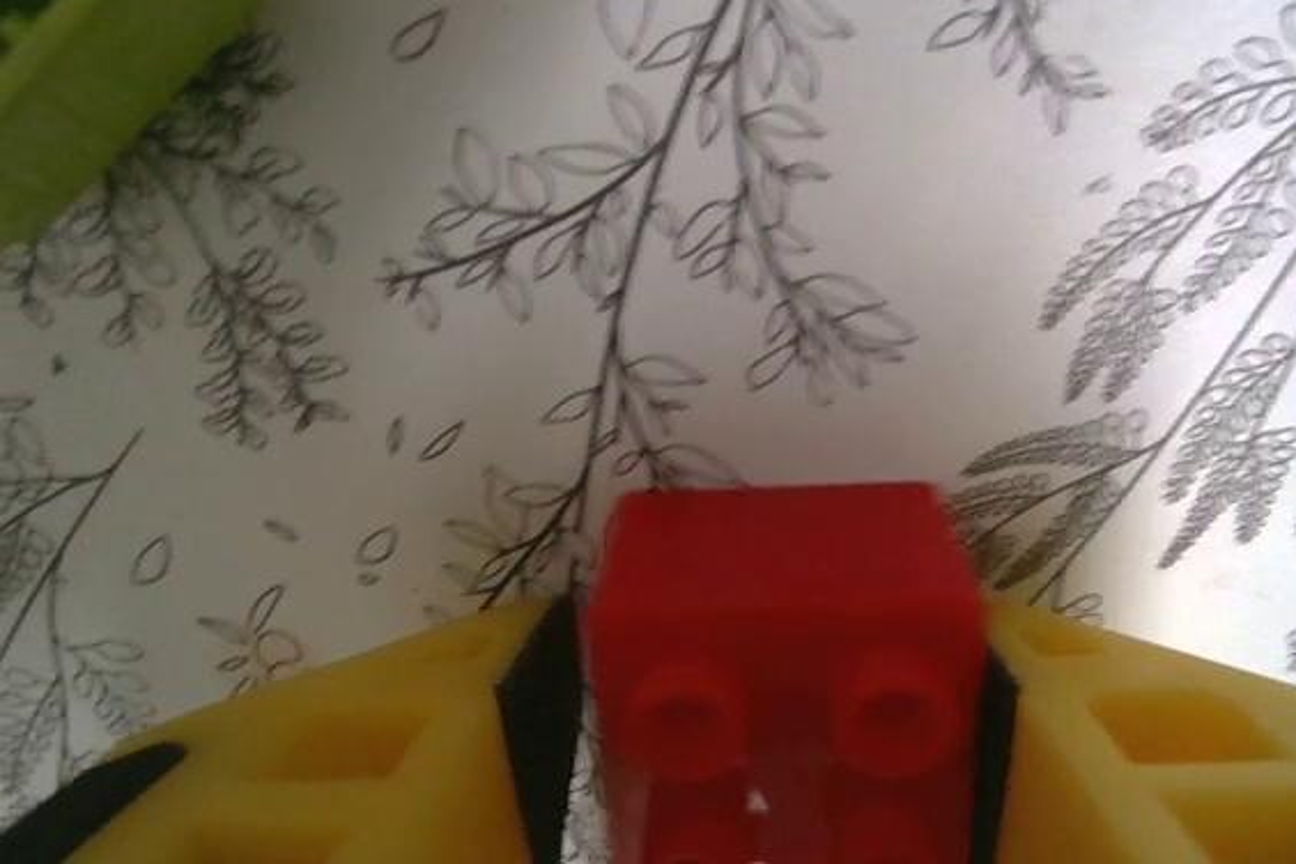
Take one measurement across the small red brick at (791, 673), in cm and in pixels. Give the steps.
Real size ≈ 3.3 cm
Edges: (587, 673), (982, 673)
Size in pixels = 982 − 587 = 395 px
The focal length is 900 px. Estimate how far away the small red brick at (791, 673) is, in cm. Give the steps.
Depth = focal length × real size / size in pixels = 900 × 3.3 / 395 = 7.5 cm
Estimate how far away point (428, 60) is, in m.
0.075
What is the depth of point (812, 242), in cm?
8.0
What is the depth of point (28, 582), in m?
0.092
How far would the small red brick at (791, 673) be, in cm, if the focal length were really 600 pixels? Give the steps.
Depth = focal length × real size / size in pixels = 600 × 3.3 / 395 = 5.0 cm
